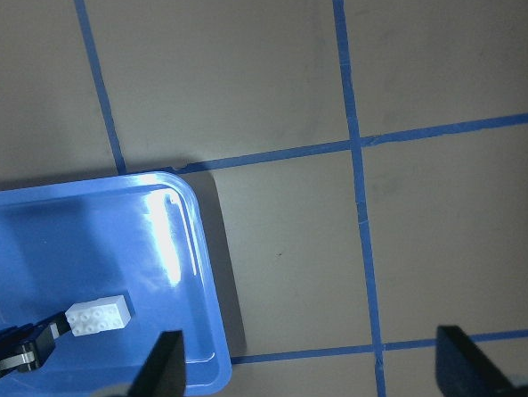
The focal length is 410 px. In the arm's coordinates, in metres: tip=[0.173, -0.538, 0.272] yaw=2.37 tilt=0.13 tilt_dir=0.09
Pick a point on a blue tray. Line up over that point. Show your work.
Blue tray: pixel (80, 241)
Spot straight below the gripper: (310, 188)
Error right in the image ≈ -0.259 m
Error up in the image ≈ -0.061 m
Image right, in the arm's axes = (cos(yaw), sin(yaw)) = (cos(2.37), sin(2.37)) = (-0.717, 0.697)
Image up, in the arm's axes = (-sin(yaw), cos(yaw)) = (-0.697, -0.717)
Move = error right × image right + error up × image up = -0.259 × (-0.717, 0.697) + (-0.061) × (-0.697, -0.717) = (0.228, -0.137) m
New position = tip + move = (0.173, -0.538) + (0.228, -0.137) = (0.401, -0.675) m
Length of the move = √(0.228² + (-0.137)²) = 0.266 m
Lined up before moving (within 0.02 m)? 0.266 ≥ 0.02, so no
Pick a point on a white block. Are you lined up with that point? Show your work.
White block: pixel (103, 314)
Spot straight below the gripper: (310, 188)
Error right in the image ≈ -0.233 m
Error up in the image ≈ -0.142 m
Image right, in the arm's axes = (cos(yaw), sin(yaw)) = (cos(2.37), sin(2.37)) = (-0.717, 0.697)
Image up, in the arm's axes = (-sin(yaw), cos(yaw)) = (-0.697, -0.717)
Move = error right × image right + error up × image up = -0.233 × (-0.717, 0.697) + (-0.142) × (-0.697, -0.717) = (0.266, -0.061) m
New position = tip + move = (0.173, -0.538) + (0.266, -0.061) = (0.439, -0.599) m
Length of the move = √(0.266² + (-0.061)²) = 0.273 m
Lined up (within 0.02 m)? 0.273 ≥ 0.02, so no
